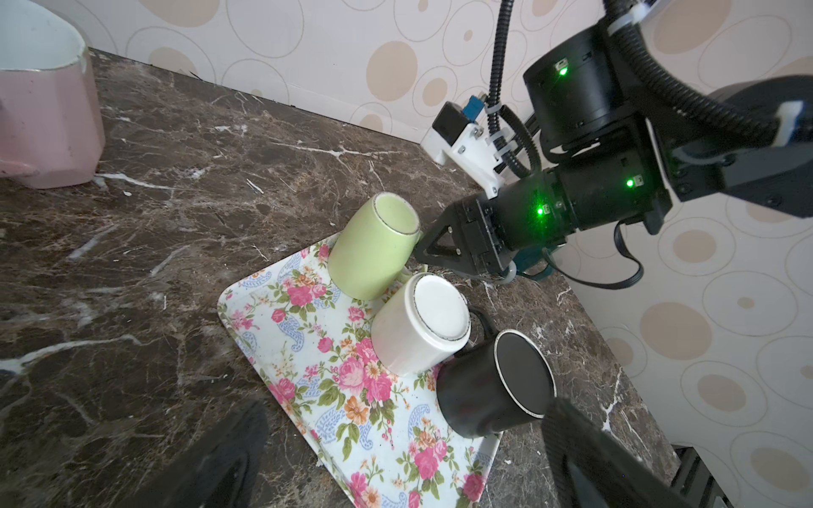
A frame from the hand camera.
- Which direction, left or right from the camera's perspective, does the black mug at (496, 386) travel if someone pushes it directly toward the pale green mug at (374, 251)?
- left
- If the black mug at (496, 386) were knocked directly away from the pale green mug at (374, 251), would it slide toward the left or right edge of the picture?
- right
